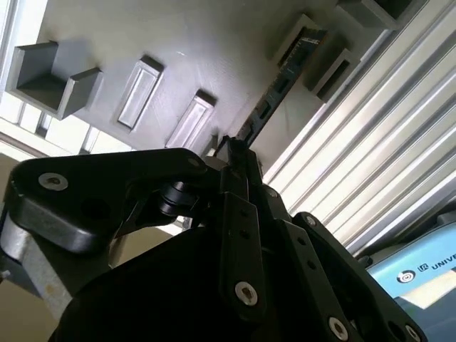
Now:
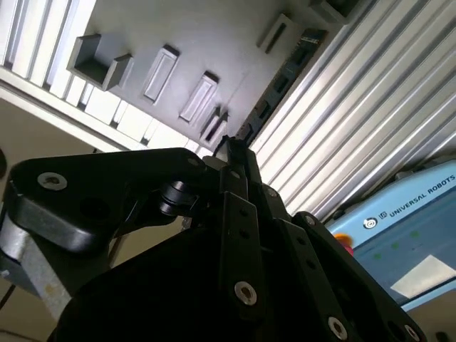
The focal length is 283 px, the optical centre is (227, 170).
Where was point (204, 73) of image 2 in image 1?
[197, 93]
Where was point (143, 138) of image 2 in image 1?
hidden
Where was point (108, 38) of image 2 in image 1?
[69, 47]
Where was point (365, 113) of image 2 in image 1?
[404, 142]
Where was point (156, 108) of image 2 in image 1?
[135, 137]
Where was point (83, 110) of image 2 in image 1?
[43, 137]
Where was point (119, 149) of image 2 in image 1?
hidden
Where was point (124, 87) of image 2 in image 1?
[92, 110]
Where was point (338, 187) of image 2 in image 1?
[364, 228]
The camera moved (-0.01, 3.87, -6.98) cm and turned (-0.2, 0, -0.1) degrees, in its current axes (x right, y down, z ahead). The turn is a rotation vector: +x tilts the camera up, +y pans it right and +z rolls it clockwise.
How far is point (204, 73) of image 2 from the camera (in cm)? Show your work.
Match in image 1: (197, 93)
Lens distortion: small
With the camera's turn undone = (197, 93) rotated by (0.2, 0, 0.1) degrees = (197, 92)
Shift in y = 92 - 73 = 19 px
Pixels from centre = 92 - 170 = -78 px
Depth = (focal length · move down - pixels from centre · move ahead) / shift = (283 · 3.87 - (-78) · (-6.98)) / 19 = (1095.21 - 544.44) / 19 = 550.77 / 19 = 29.0 cm
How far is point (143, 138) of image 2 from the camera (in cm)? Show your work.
Match in image 1: hidden, so can't triangulate
Depth ≈ 33.8 cm
